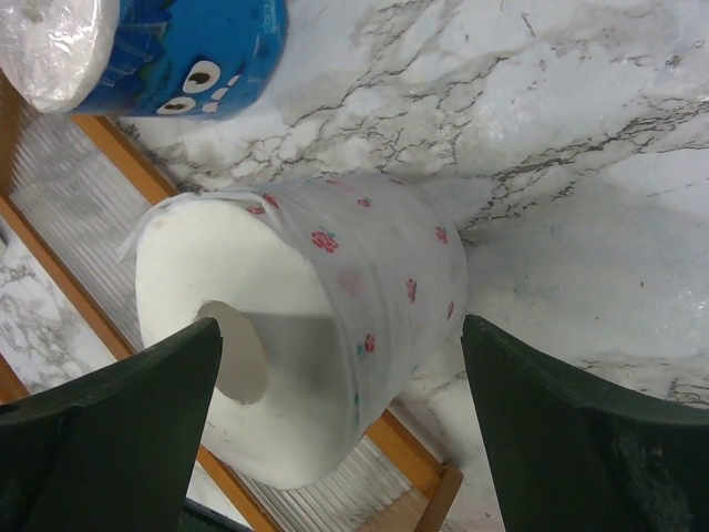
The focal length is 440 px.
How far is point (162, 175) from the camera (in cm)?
32.5
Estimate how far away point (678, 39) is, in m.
0.16
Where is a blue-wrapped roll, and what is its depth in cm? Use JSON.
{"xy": [166, 50], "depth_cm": 18.9}
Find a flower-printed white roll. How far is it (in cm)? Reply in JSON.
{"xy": [332, 277], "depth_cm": 13.2}
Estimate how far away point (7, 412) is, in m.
0.07
